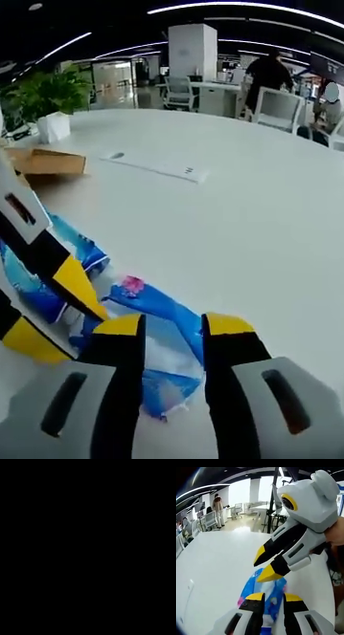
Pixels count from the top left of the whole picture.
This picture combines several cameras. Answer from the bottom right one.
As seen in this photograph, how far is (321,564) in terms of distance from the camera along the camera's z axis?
25.2 cm

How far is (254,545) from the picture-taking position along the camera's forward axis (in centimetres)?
37.5

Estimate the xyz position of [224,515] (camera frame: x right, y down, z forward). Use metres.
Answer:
(-1.756, -1.703, 2.938)

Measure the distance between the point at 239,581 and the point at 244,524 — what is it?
2895 mm

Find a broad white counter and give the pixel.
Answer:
(211, 571)

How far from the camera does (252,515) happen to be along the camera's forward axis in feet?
12.503

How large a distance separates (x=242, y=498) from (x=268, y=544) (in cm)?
481.8

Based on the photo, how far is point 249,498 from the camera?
3.532 m

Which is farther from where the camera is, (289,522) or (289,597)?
(289,522)

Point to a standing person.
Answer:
[217, 503]

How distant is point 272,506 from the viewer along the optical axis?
60.9cm

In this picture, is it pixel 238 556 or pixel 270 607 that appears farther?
pixel 238 556

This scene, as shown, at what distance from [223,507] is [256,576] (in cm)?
425.8

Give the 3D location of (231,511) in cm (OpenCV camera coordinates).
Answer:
(-172.8, -224.2, 354.6)

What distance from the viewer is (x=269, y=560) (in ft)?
0.956

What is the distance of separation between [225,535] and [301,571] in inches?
20.99

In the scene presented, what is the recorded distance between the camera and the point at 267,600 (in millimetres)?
134

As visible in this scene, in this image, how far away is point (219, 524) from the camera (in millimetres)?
2634

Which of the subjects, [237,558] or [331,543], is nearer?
[331,543]
